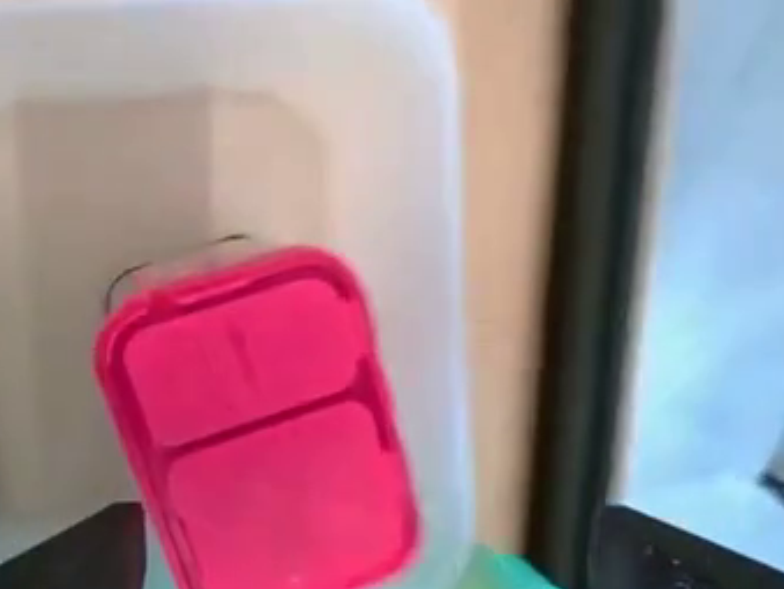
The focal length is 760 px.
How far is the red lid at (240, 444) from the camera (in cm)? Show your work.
Real size ≈ 4.7 cm
Edges: (138, 482), (386, 391)
Size in the image = √((386 - 138)² + (482 - 391)²) = 264 px
Depth = focal length × real size / size in the image = 760 × 4.7 / 264 = 13.5 cm
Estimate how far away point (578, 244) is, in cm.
21.3
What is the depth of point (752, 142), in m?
1.079
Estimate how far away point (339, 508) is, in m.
0.139
